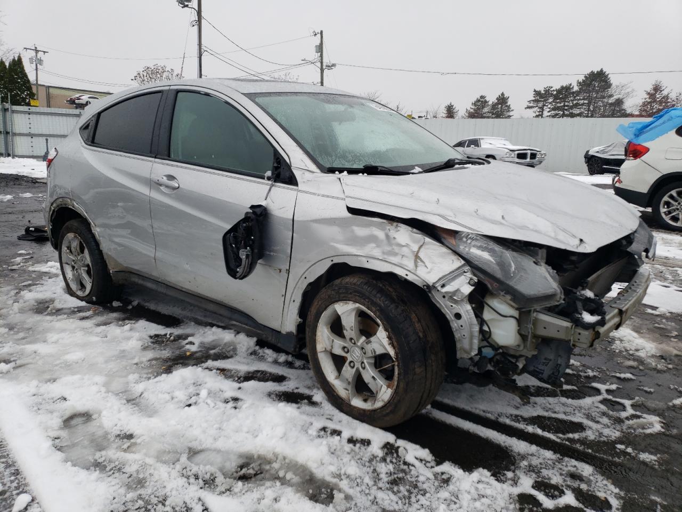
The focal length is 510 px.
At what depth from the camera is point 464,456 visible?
7.94 ft

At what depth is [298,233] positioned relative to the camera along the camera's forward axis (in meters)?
2.70

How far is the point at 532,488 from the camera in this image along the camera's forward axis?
2.20m

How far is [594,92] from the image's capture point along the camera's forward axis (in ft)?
185

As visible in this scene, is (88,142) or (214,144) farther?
(88,142)

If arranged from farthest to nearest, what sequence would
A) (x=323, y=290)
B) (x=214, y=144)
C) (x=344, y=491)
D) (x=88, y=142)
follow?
(x=88, y=142), (x=214, y=144), (x=323, y=290), (x=344, y=491)

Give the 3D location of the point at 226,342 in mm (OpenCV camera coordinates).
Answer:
(-819, 617, 3670)

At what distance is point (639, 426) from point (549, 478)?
2.56ft

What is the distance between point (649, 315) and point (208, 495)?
3868 millimetres

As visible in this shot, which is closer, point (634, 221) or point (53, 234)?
point (634, 221)

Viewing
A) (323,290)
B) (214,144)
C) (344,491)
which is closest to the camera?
(344,491)

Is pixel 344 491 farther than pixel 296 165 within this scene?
No

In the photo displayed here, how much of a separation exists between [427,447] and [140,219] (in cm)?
241

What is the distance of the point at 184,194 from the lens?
10.6 feet

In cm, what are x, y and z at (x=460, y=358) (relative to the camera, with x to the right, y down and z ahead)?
(55, 47, 237)

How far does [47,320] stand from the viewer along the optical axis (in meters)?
4.01

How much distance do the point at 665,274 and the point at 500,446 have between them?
162 inches

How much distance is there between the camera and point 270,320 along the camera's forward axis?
295 cm

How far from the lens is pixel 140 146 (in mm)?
3670

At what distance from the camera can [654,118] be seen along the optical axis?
8508 millimetres

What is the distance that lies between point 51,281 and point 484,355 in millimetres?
4410

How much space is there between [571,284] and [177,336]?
2.70m

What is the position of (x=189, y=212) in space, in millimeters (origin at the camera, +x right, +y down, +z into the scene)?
(-942, -273, 3182)
